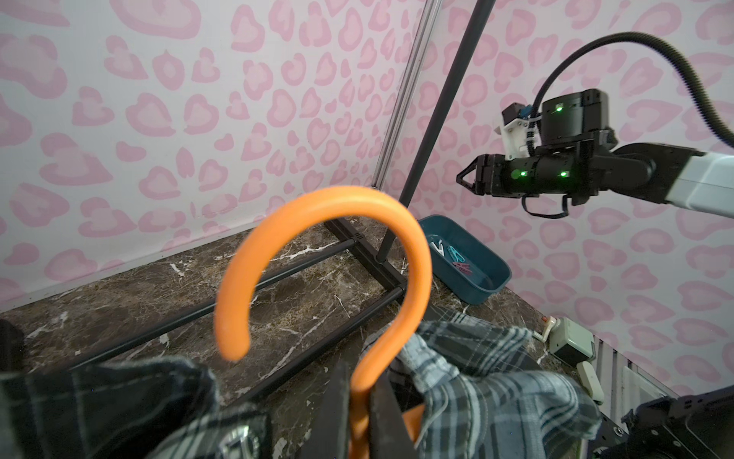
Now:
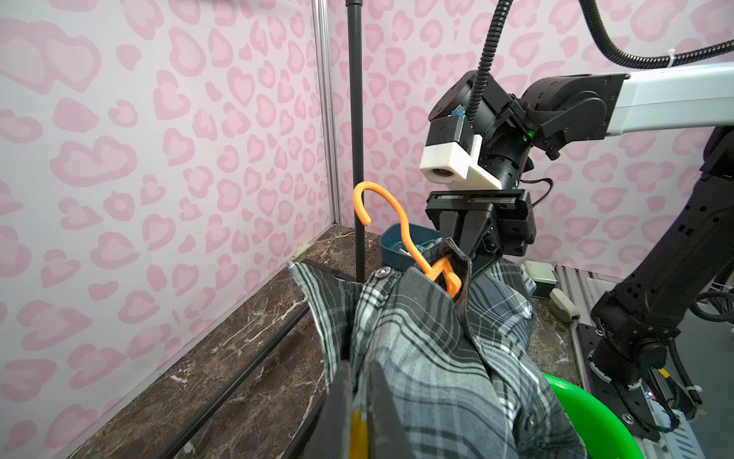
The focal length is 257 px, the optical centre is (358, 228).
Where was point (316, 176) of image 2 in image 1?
[375, 129]
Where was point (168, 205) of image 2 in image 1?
[218, 92]
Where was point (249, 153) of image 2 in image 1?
[318, 73]
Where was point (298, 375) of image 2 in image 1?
[287, 321]
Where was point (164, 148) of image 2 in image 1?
[232, 25]
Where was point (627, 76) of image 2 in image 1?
moved
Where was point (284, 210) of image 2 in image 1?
[330, 150]
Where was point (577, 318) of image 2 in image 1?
[599, 404]
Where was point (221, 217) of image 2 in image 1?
[267, 129]
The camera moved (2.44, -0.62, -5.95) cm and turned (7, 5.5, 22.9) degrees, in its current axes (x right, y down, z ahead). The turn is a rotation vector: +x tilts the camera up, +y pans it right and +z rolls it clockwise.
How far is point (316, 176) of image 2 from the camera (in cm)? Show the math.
In image 1: (375, 129)
Lens distortion: small
With the camera's turn undone = (375, 129) rotated by (-7, -5.5, -22.9) degrees = (318, 168)
Disparity in y = 168 - 176 = -8 px, too small to triangulate
Estimated depth ≈ 88.4 cm
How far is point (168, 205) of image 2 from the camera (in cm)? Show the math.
In image 1: (218, 92)
Lens distortion: small, but non-square pixels can throw off triangulation
Estimated depth ≈ 49.3 cm
